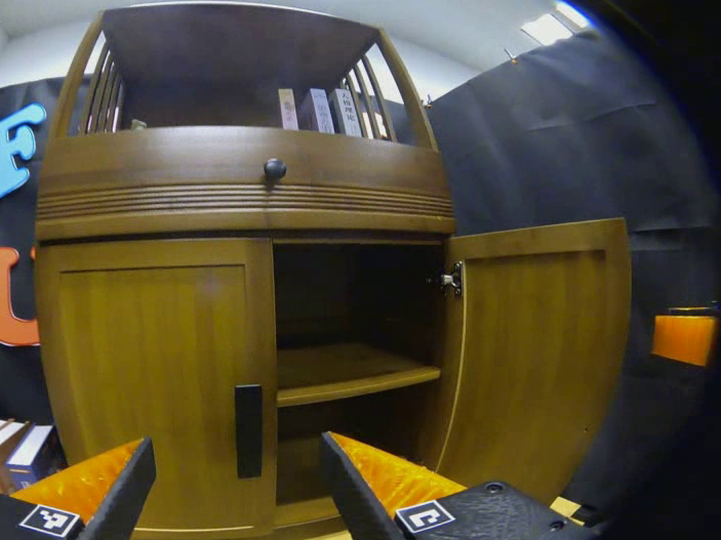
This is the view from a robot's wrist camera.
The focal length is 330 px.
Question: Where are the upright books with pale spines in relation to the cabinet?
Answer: They are standing on the open top shelf of the cabinet, towards its right side.

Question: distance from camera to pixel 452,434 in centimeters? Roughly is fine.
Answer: 43 cm

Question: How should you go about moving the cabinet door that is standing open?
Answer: Swing it gently on its hinges.

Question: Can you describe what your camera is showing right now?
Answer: A brown wooden cabinet with its right door open on bare shelves, a few books in its open top section, dark sheeting behind it, and orange-padded gripper fingers in the foreground.

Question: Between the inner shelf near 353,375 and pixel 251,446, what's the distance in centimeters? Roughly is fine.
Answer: 19 cm

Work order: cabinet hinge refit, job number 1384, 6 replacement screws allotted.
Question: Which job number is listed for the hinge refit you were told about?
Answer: The hinge refit is listed as job number 1384.

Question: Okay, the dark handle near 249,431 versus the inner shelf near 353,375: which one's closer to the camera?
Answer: the dark handle

